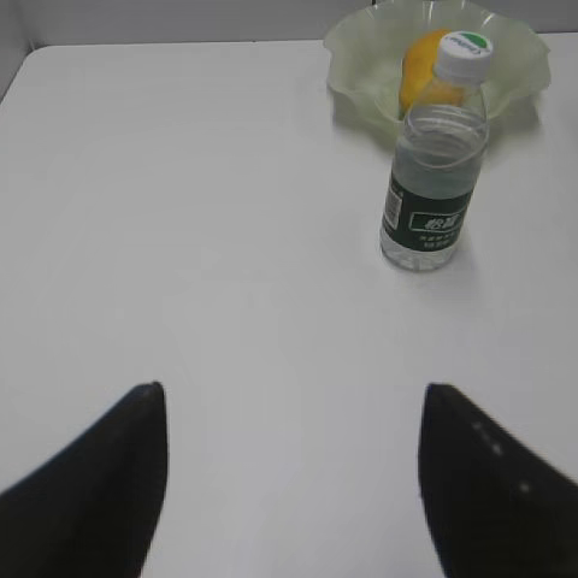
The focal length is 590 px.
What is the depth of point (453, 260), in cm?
45.4
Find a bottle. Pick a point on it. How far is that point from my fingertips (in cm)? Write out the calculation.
Where the fingertips would meet: at (291, 442), depth ~ 12.0 cm
Bottle: at (442, 141), depth ~ 36.4 cm
Forward = object depth - fingertip depth = 36.4 - 12.0 = 24.4 cm
Right of the fingertips ~ 9.8 cm
Down from the fingertips ~ -11.2 cm
Total distance = sqrt(forward**2 + right**2 + down**2) = sqrt(24.4**2 + 9.8**2 + (-11.2)**2) = 28.6 cm
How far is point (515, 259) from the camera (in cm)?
45.4
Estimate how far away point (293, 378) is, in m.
0.388
